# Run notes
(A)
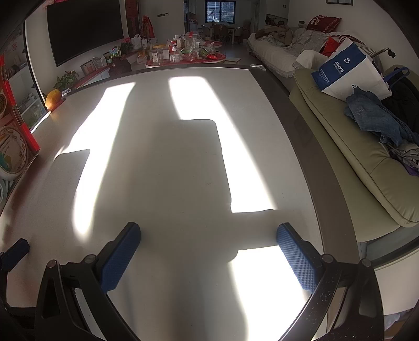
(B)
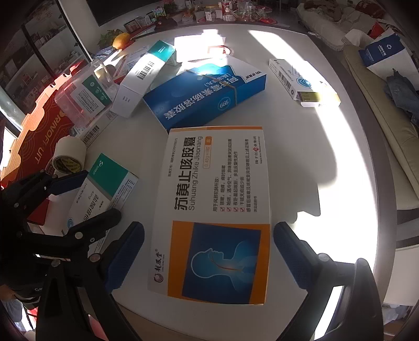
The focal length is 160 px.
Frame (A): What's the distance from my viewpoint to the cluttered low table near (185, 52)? Approximately 1.048m.
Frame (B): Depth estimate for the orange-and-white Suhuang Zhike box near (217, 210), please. Approximately 0.097m.
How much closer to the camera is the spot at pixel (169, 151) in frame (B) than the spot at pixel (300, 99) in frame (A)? 0.586m.
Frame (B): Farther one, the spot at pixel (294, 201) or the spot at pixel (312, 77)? The spot at pixel (312, 77).
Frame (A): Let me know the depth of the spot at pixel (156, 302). Approximately 0.081m.
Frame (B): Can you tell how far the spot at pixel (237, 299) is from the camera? Approximately 0.073m.
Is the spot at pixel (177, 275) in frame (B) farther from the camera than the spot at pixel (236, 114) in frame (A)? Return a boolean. False
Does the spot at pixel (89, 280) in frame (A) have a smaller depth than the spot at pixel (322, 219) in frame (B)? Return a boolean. True
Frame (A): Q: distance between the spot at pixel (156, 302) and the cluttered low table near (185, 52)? Approximately 1.492m.
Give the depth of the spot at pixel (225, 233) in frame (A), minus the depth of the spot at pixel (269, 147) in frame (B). -0.030m.
